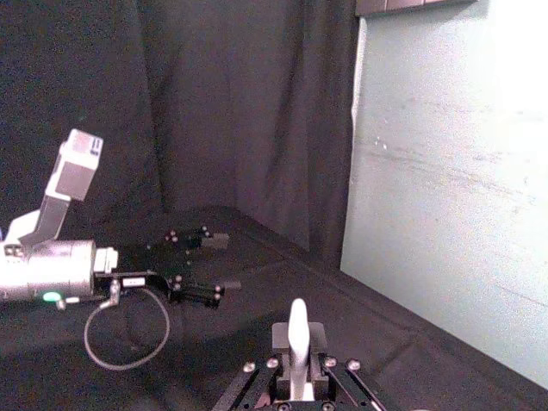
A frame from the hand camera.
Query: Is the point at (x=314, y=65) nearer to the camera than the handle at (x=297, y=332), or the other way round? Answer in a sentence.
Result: Weighing the handle at (x=297, y=332) against the point at (x=314, y=65) for camera distance, the nearer is the handle at (x=297, y=332).
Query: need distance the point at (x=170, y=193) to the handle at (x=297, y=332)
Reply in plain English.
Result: Straight-line distance, the point at (x=170, y=193) to the handle at (x=297, y=332): 29.9 in.
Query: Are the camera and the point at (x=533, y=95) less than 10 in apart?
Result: No.
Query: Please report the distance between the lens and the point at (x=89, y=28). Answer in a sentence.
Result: The point at (x=89, y=28) lies at roughly 25.3 in from the camera.
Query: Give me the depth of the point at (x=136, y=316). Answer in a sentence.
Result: The camera is separated from the point at (x=136, y=316) by 18.7 in.
